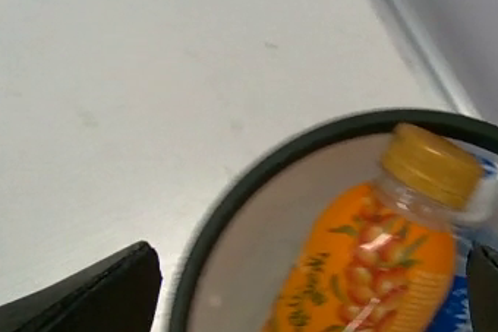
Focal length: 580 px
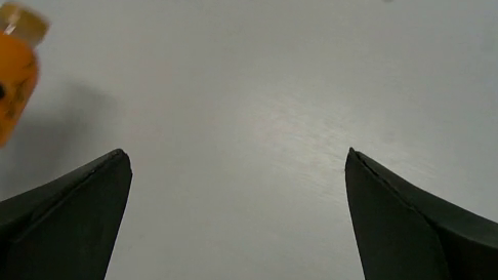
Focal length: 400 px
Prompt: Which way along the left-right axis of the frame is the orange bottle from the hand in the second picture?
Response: left

